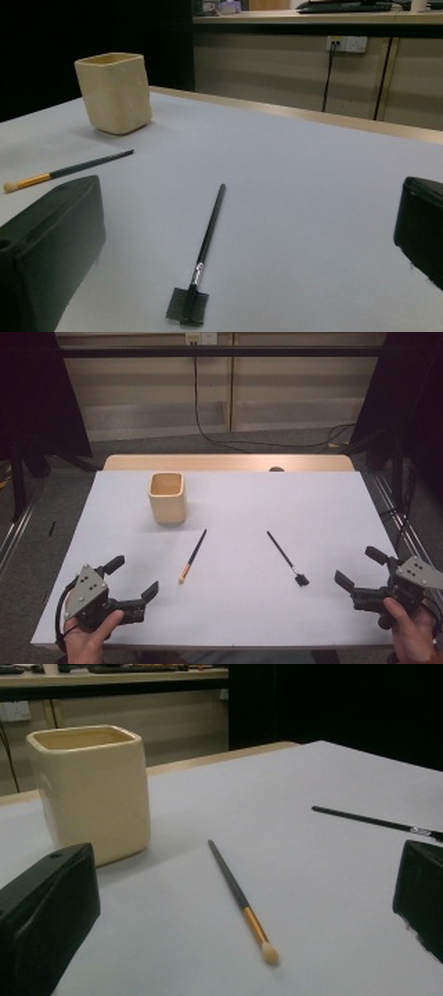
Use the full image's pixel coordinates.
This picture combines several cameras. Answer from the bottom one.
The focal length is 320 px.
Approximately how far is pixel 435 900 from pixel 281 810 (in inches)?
13.30

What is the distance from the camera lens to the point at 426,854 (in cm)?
7.9

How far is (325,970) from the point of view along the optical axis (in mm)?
205

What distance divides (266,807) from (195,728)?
5.027 ft

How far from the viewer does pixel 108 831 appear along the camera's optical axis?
10.91 inches

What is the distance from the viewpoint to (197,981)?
0.195m

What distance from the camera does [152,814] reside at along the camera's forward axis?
1.286 feet

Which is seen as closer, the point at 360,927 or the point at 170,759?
the point at 360,927

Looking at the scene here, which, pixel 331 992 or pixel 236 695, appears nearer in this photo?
pixel 331 992

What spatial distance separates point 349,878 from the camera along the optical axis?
29.0cm

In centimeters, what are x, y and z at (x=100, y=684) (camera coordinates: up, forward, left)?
(49.4, 107.3, 40.7)

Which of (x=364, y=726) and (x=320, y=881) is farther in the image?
(x=364, y=726)

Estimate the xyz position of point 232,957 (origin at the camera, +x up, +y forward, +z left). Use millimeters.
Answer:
(-85, 211, -7)

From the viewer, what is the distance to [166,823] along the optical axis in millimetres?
371

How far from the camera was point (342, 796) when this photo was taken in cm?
45.7

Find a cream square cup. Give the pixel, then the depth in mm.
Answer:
(93, 791), 253 mm

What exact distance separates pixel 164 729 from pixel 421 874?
1756 mm

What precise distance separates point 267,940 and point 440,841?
0.256 meters
